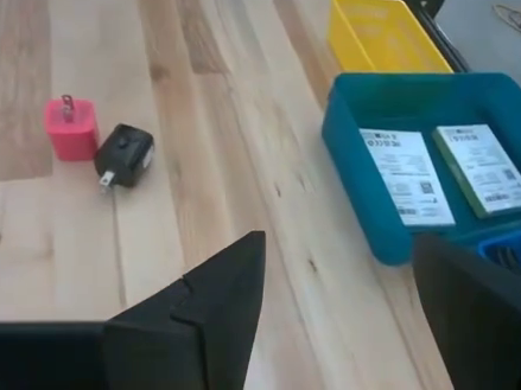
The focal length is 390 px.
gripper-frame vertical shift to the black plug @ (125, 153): Down by 0.03 meters.
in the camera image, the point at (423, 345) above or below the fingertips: Below.
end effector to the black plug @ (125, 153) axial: 0.19 meters.
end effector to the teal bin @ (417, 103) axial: 0.36 meters.
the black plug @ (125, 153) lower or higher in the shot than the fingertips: Higher.
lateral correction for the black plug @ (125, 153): Left by 0.15 meters.
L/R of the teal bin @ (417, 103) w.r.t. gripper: Right.
